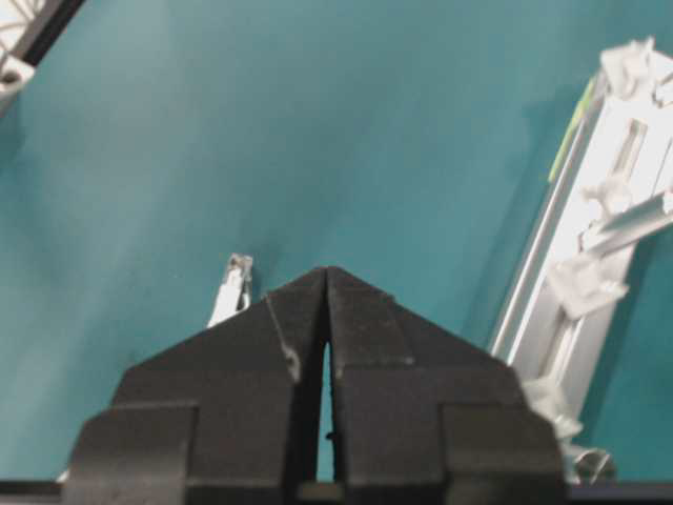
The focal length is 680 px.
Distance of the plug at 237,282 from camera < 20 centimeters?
nope
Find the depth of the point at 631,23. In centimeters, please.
32.5 centimeters, roughly.
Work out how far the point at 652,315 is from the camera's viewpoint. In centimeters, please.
Roughly 28.0 centimeters from the viewpoint.
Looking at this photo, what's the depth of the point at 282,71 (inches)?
Its depth is about 11.5 inches.
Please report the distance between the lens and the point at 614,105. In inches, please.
10.2 inches from the camera.
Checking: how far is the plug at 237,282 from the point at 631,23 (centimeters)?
Around 22.8 centimeters.
